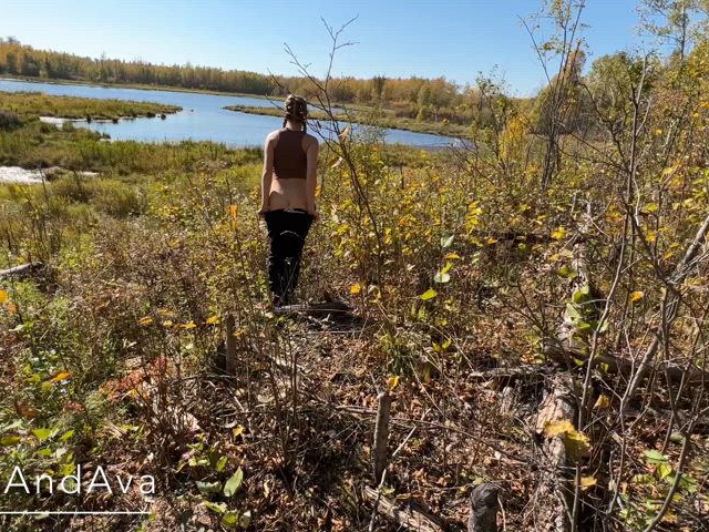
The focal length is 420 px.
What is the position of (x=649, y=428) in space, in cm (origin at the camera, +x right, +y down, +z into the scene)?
(164, 91, 252)

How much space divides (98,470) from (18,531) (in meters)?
0.38

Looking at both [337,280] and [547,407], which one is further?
[337,280]

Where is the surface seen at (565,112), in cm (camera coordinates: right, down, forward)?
(255, -187, 540)

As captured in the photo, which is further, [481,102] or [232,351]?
[481,102]

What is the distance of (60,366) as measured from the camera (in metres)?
2.71

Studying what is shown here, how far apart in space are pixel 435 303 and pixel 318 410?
47.3 inches

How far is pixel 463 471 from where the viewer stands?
7.36 ft

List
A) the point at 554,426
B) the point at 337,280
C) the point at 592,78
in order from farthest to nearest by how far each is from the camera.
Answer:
the point at 592,78, the point at 337,280, the point at 554,426

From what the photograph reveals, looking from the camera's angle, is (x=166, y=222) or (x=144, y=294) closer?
(x=144, y=294)

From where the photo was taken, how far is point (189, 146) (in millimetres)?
20108

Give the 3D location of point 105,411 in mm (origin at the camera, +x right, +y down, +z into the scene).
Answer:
(-1522, 890, 2464)

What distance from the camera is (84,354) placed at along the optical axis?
9.64ft

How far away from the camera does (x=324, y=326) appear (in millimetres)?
3366

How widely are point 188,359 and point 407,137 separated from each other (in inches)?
1656

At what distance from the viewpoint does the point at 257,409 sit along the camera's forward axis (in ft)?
7.96

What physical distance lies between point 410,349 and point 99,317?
251 centimetres

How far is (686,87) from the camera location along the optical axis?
15.5 feet

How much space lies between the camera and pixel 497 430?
2411 millimetres

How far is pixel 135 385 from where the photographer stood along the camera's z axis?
241 cm

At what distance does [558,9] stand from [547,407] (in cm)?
419

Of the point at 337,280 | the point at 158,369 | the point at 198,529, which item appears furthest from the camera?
the point at 337,280

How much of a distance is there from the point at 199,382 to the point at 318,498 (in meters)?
1.06
